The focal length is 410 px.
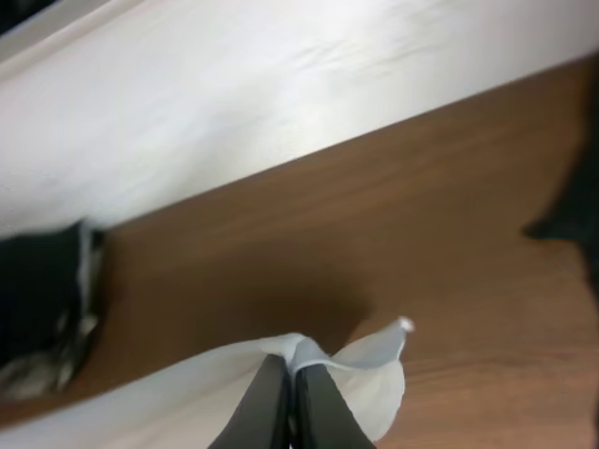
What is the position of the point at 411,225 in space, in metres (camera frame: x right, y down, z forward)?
(0.168, 0.001, 0.615)

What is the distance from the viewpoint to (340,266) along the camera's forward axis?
63.1cm

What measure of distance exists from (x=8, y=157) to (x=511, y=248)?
803 mm

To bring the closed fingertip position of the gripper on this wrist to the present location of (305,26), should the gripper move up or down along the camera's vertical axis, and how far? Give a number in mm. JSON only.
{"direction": "up", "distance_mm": 295}

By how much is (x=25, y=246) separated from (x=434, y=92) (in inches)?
33.74

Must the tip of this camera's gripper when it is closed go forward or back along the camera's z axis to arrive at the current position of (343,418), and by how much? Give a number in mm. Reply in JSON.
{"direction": "back", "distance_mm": 33}

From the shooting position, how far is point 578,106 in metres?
0.594

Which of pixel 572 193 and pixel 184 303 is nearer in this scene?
pixel 572 193

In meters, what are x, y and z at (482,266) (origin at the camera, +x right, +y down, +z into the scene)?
(0.247, 0.057, 0.550)

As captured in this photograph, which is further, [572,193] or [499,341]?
[572,193]

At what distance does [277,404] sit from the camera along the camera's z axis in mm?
67

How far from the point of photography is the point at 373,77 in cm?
61.8

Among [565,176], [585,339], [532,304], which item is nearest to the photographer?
[585,339]

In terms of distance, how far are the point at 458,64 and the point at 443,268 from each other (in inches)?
12.20

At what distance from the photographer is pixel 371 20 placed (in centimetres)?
53.5

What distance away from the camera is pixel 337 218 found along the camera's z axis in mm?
669

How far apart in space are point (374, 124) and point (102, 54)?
1.420ft

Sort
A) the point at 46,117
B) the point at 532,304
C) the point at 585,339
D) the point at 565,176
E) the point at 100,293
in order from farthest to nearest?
the point at 100,293 > the point at 46,117 > the point at 565,176 > the point at 532,304 > the point at 585,339

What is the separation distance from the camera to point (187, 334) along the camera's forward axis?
683 millimetres

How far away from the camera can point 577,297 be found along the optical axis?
1.612ft

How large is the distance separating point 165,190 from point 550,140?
668 millimetres

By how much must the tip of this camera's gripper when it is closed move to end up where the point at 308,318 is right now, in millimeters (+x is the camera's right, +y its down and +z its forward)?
(16, 108, 519)

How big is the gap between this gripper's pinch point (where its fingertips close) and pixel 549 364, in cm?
49.5

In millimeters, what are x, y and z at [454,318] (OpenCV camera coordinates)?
(204, 124, 534)

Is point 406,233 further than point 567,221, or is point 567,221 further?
point 406,233

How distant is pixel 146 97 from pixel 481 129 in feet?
1.701

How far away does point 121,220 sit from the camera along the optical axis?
2.851 ft
